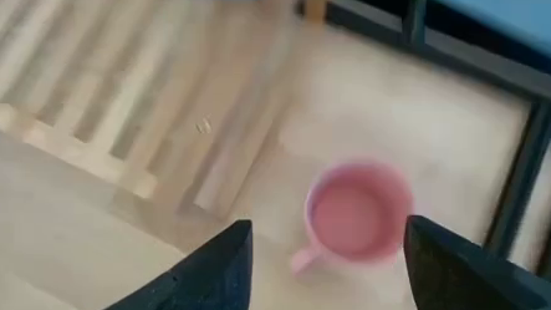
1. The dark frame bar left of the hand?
nope
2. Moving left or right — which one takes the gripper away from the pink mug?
left
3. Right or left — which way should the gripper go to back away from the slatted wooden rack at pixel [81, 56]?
right
